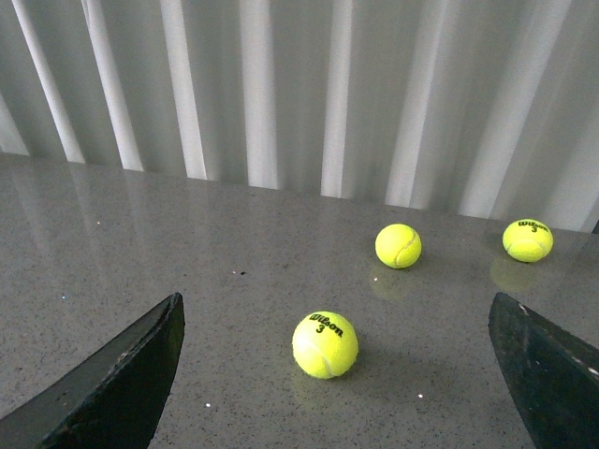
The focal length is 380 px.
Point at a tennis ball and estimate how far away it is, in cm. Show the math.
Location: (326, 345)
Edges: (325, 311), (325, 379)
Apparent size = 379 − 311 = 68 px
Real size ≈ 6.6 cm
Depth = focal length × real size / apparent size = 380 × 6.6 / 68 = 36.9 cm
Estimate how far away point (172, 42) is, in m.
0.66
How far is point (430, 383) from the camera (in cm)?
39.1
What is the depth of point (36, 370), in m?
0.38
